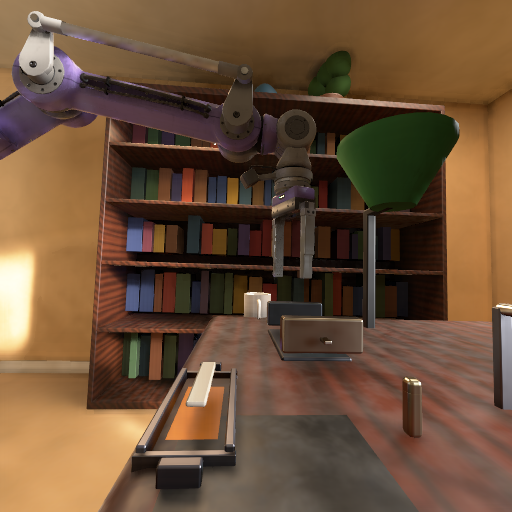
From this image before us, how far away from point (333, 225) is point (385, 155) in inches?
74.05

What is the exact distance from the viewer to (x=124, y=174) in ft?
6.68

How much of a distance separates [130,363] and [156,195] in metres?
1.35

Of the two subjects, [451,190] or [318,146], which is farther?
[451,190]

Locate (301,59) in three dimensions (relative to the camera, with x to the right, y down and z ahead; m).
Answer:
(0.388, -1.675, 2.192)

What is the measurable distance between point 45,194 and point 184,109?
8.717 ft

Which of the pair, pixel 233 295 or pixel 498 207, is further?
pixel 498 207

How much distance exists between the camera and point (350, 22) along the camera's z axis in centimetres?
185.7

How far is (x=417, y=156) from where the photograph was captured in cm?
53.1

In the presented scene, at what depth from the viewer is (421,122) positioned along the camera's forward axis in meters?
0.50

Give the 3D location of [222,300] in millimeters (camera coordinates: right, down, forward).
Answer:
(-274, 364, 2103)

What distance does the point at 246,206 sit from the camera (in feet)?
5.99

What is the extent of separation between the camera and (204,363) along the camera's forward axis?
31.3 centimetres

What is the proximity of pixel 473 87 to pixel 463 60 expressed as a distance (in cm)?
45.4

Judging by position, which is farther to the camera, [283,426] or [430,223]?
[430,223]

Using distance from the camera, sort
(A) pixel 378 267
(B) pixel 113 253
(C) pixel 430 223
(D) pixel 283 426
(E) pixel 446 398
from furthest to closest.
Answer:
(A) pixel 378 267 > (C) pixel 430 223 > (B) pixel 113 253 > (E) pixel 446 398 > (D) pixel 283 426

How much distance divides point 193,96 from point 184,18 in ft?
1.83

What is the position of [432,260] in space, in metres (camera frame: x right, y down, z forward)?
(1.374, 0.035, 2.002)

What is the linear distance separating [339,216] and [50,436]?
2.27 m

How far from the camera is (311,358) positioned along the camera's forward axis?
42.5 cm

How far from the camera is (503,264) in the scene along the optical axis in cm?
247.3

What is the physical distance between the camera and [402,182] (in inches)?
21.88

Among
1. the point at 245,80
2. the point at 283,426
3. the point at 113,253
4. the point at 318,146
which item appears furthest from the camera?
the point at 318,146
